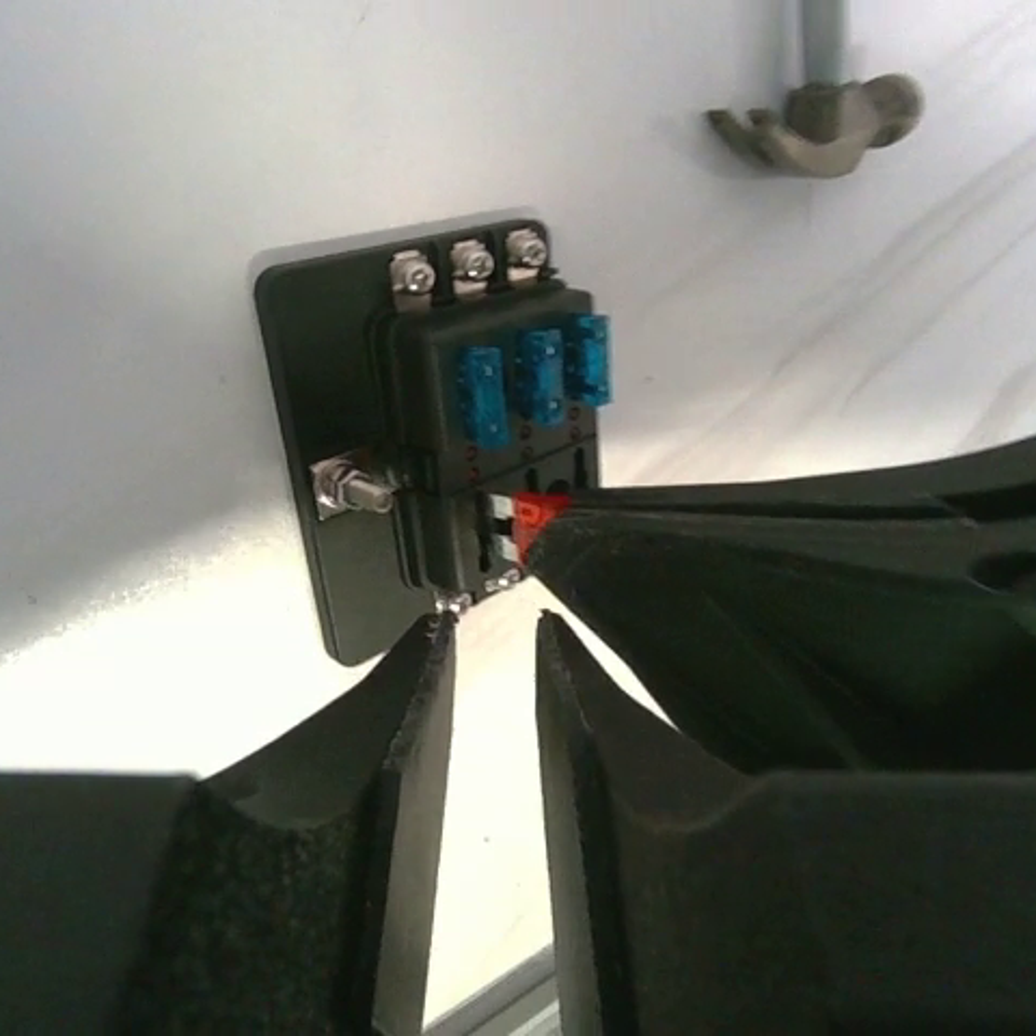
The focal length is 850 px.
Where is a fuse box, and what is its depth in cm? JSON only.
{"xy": [452, 432], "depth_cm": 16.1}
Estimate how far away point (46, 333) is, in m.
0.13
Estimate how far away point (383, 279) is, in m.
0.16
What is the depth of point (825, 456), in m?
0.31
